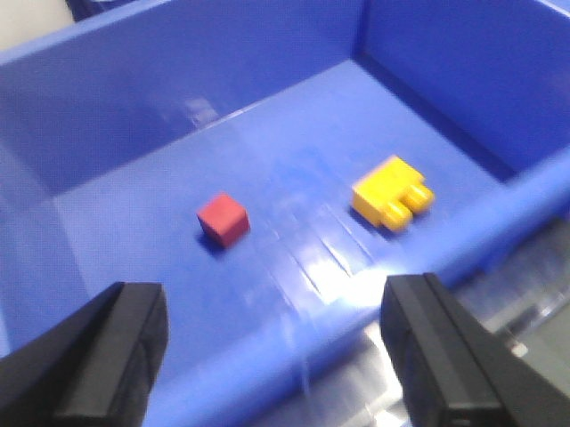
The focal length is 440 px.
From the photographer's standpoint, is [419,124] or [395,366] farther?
[419,124]

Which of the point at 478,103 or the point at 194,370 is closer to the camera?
the point at 194,370

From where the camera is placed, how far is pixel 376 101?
0.534 m

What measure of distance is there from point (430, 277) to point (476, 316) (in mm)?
299

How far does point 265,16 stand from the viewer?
1.538 feet

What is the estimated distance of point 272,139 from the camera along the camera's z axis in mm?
518

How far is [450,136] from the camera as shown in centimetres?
48.5

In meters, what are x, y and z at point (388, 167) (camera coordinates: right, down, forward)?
(0.112, -0.027, 0.431)

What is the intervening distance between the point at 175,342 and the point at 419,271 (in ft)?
0.795

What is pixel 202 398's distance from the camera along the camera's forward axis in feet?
0.638

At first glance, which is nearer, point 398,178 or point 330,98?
point 398,178

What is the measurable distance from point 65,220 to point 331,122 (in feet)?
1.044

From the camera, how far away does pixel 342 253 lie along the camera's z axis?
416mm

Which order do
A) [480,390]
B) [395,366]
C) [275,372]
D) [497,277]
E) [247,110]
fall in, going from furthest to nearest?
1. [247,110]
2. [497,277]
3. [275,372]
4. [395,366]
5. [480,390]

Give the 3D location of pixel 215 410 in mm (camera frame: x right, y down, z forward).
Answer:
(-26, 94, 193)

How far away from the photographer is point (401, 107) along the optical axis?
522mm

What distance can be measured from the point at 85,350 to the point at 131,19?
0.376 metres

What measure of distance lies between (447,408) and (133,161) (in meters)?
0.486

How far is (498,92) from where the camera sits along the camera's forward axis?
1.394 feet

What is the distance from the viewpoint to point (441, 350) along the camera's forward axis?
8.6 centimetres

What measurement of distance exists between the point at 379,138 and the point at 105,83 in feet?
0.969

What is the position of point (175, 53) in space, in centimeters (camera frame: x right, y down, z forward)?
(-10.0, -14.2, 44.4)

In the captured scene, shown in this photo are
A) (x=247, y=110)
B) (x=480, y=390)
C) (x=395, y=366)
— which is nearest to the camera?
(x=480, y=390)
